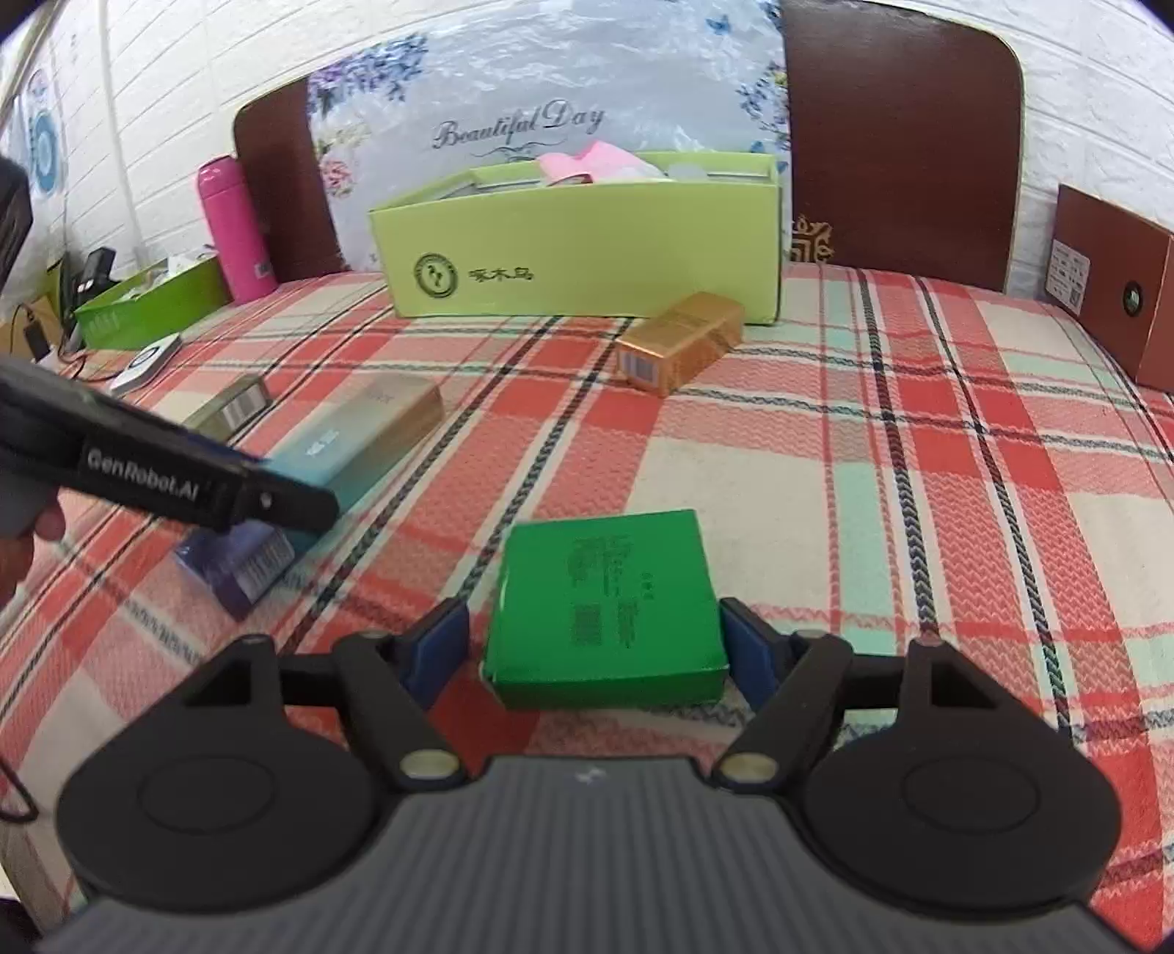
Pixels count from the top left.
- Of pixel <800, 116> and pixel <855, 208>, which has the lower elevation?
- The one that's lower is pixel <855, 208>.
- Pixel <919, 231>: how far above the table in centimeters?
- Measured up from the table, pixel <919, 231> is at 4.2 centimeters.
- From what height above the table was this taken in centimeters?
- The lens's height over the table is 14.2 centimeters.
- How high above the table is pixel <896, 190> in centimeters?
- Relative to the table, the height of pixel <896, 190> is 7.5 centimeters.
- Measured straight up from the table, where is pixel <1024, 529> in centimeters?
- Pixel <1024, 529> is 0.0 centimeters above the table.
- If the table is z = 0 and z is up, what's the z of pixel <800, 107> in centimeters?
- Relative to the table, the height of pixel <800, 107> is 13.7 centimeters.
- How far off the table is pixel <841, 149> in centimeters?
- Relative to the table, the height of pixel <841, 149> is 10.4 centimeters.
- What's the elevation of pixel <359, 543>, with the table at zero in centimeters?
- Relative to the table, the height of pixel <359, 543> is 0.0 centimeters.
